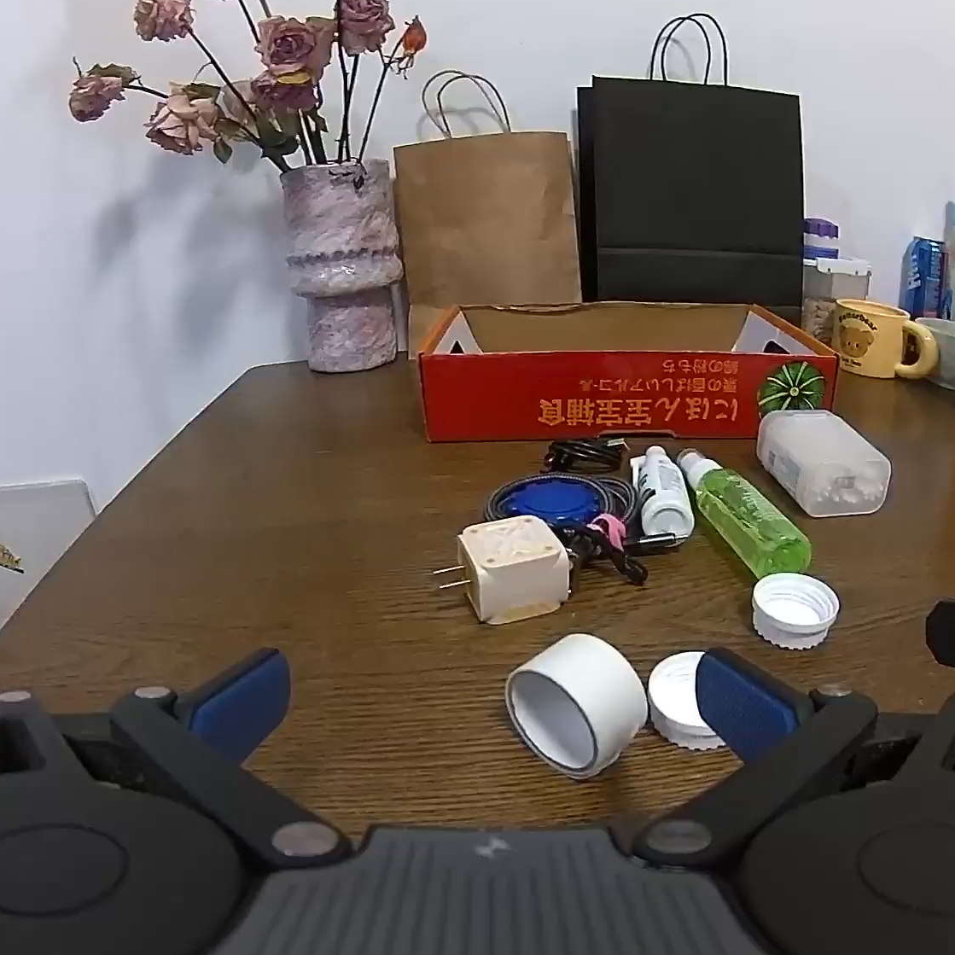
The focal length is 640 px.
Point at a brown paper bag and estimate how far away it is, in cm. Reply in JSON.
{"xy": [486, 216], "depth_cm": 68.0}
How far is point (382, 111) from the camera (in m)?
0.673
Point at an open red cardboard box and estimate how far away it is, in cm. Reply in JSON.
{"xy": [626, 404], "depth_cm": 46.8}
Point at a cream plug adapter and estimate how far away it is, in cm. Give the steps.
Position in the image: (511, 579)
Opposite edges: (493, 521), (516, 620)
Size in pixels = √((516 - 493)² + (620 - 521)²) = 102 px
True size ≈ 4.8 cm
Distance from the camera = focal length × true size / size in pixels = 640 × 4.8 / 102 = 30.1 cm
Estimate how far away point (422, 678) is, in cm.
25.9
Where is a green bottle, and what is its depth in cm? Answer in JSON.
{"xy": [749, 515], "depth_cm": 31.2}
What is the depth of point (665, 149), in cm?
60.7
